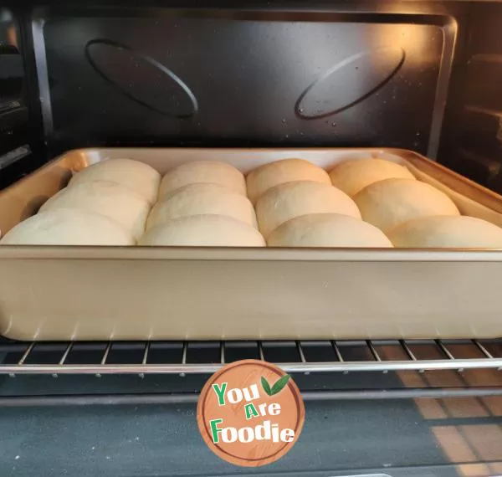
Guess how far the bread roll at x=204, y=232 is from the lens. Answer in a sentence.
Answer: The range from the camera to the bread roll at x=204, y=232 is 41.0 cm.
